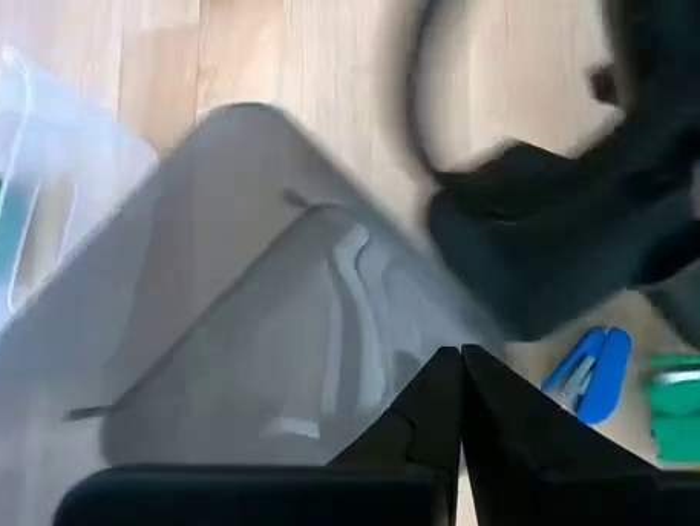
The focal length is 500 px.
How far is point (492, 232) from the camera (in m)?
0.123
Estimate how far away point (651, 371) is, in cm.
20.3
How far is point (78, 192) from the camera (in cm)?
26.4
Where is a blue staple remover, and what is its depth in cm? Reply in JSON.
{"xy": [584, 384], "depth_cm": 19.4}
